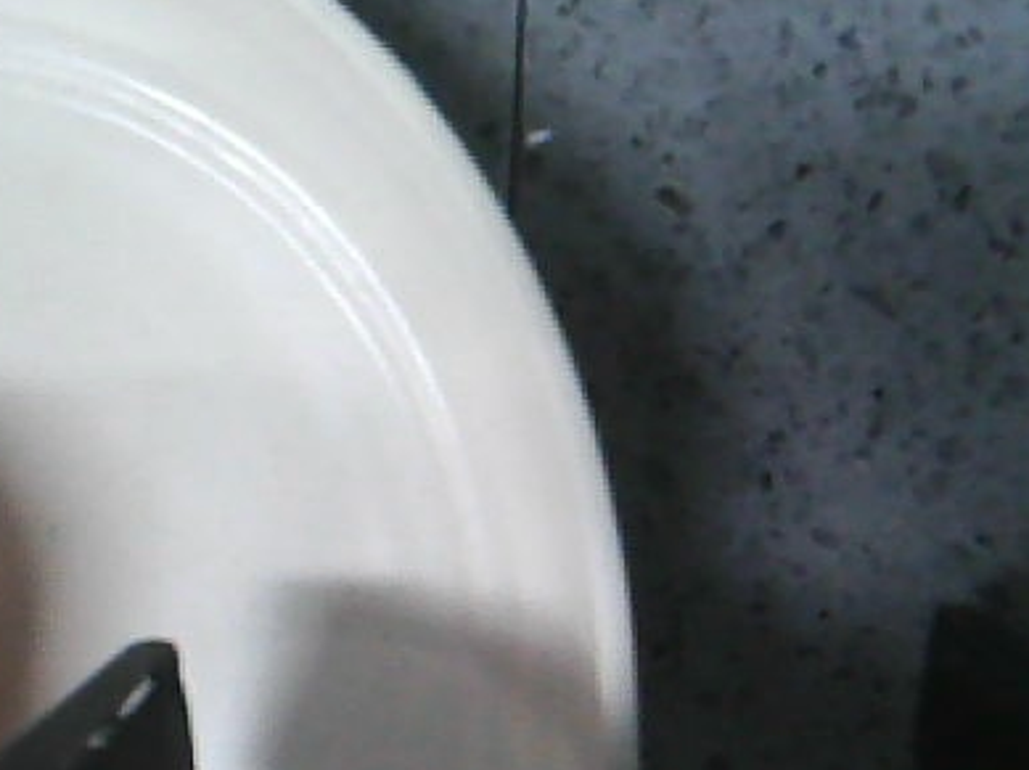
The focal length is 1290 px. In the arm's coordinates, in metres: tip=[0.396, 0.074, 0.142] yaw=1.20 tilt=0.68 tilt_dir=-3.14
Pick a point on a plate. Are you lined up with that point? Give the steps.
Plate: pixel (109, 265)
Spot straight below the gripper: (569, 721)
Error right in the image ≈ -0.052 m
Error up in the image ≈ 0.050 m
Image right, in the arm's axes = (cos(yaw), sin(yaw)) = (cos(1.20), sin(1.20)) = (0.362, 0.932)
Image up, in the arm's axes = (-sin(yaw), cos(yaw)) = (-0.932, 0.362)
Move = error right × image right + error up × image up = -0.052 × (0.362, 0.932) + 0.050 × (-0.932, 0.362) = (-0.065, -0.030) m
Target = tip + move = (0.396, 0.074) + (-0.065, -0.030) = (0.331, 0.044) m
Length of the move = √((-0.065)² + (-0.030)²) = 0.072 m
Lined up (within 0.02 m)? 0.072 ≥ 0.02, so no
